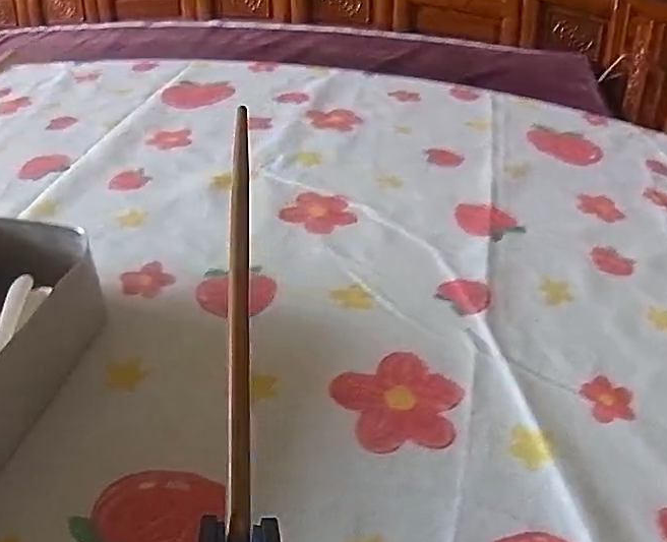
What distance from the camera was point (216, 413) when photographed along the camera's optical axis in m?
0.31

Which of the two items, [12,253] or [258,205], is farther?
[258,205]

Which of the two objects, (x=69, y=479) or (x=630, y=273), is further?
(x=630, y=273)

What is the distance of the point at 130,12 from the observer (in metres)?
1.38

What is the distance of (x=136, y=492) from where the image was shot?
0.27 meters

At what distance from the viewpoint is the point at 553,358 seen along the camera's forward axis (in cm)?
35.3

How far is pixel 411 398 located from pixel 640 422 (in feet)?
0.44

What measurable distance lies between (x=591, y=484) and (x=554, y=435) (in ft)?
0.11

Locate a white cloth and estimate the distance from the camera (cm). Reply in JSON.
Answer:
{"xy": [547, 360], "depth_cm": 35.1}

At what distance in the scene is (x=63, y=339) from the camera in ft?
1.03

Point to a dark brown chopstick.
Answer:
[239, 309]

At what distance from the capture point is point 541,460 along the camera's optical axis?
29.4 centimetres

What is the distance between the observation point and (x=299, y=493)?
27.4 cm

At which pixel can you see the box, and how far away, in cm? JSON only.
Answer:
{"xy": [28, 350], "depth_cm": 28.3}

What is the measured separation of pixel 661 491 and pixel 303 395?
0.20m

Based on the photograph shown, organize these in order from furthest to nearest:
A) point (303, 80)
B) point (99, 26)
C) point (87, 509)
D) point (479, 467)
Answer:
point (99, 26) > point (303, 80) > point (479, 467) > point (87, 509)

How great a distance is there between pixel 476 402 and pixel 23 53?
1293 millimetres

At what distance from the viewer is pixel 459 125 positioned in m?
0.60

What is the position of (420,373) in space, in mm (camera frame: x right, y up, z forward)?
(48, -55, 339)

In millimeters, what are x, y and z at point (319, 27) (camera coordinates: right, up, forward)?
(-14, 511, 1246)
